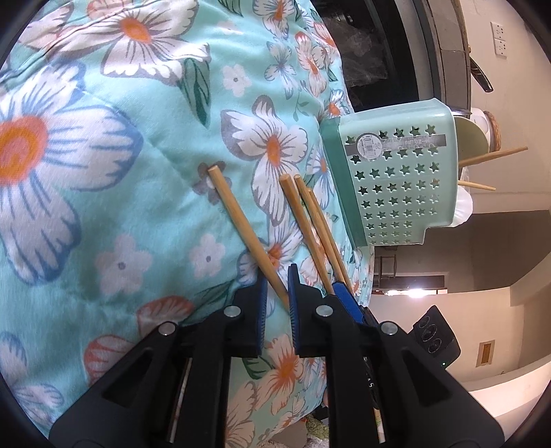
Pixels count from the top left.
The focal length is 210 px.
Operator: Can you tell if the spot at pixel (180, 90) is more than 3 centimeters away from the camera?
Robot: Yes
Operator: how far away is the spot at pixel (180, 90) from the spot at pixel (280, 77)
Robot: 8.4 centimeters
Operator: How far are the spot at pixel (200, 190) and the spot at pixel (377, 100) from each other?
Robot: 79.7 centimeters
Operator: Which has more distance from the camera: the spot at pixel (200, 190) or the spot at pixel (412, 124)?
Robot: The spot at pixel (412, 124)
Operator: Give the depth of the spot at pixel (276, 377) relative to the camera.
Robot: 11.4 centimeters
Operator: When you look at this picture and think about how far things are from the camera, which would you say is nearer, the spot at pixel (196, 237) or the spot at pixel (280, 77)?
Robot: The spot at pixel (196, 237)
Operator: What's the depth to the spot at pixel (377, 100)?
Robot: 61.9 centimeters
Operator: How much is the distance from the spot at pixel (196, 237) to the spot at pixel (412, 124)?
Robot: 19.6 centimeters
